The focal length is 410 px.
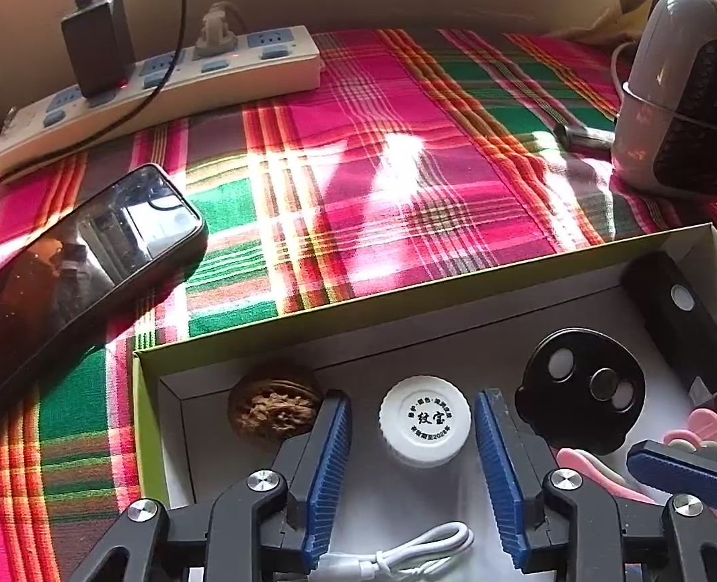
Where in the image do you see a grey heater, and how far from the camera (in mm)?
(701, 101), 144 mm

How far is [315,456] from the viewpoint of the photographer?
3.54 inches

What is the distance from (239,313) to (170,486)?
0.073m

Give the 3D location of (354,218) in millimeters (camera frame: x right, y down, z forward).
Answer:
(-2, -33, 184)

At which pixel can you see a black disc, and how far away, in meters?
(580, 387), 0.118 meters

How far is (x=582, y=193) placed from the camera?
0.664 feet

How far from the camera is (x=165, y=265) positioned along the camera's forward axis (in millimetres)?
162

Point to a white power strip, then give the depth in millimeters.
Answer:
[163,87], 227 millimeters

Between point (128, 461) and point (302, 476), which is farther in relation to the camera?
point (128, 461)

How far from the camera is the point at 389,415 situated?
0.373 ft

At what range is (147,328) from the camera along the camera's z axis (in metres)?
0.152

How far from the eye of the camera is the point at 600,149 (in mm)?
230

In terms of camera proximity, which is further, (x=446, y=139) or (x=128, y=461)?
(x=446, y=139)

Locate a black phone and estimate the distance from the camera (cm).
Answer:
[68,281], 15.2 cm

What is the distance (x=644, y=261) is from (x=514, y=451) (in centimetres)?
11.5

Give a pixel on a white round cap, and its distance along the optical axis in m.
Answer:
(426, 420), 0.113 m

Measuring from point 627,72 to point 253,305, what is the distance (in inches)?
17.67

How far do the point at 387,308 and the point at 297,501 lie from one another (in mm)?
64

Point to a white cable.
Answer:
(405, 559)

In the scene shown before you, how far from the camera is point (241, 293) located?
0.530ft

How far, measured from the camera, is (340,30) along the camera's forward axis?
1.206 feet

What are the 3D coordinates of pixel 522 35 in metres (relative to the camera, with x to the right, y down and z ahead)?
(0.173, -0.287, 0.370)

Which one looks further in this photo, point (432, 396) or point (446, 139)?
point (446, 139)
